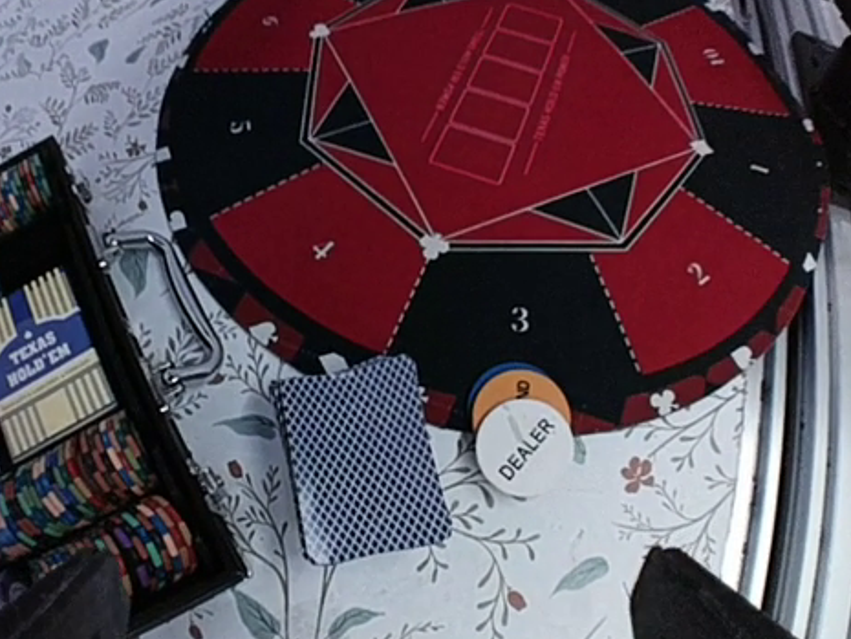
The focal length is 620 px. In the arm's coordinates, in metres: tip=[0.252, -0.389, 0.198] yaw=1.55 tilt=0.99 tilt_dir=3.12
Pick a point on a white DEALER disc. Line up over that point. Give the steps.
White DEALER disc: at (522, 438)
Going straight down, the gripper lands at: (385, 608)
Offset right in the image ≈ 0.064 m
Offset up in the image ≈ 0.076 m
Image right, in the arm's axes = (cos(yaw), sin(yaw)) = (cos(1.55), sin(1.55)) = (0.021, 1.000)
Image up, in the arm's axes = (-sin(yaw), cos(yaw)) = (-1.000, 0.021)
Move = offset right × image right + offset up × image up = 0.064 × (0.021, 1.000) + 0.076 × (-1.000, 0.021) = (-0.075, 0.066) m
Goal = tip + move = (0.252, -0.389) + (-0.075, 0.066) = (0.177, -0.323) m
Distance to move = √((-0.075)² + 0.066²) = 0.100 m
Lined up already (within 0.02 m)? 0.100 ≥ 0.02, so no
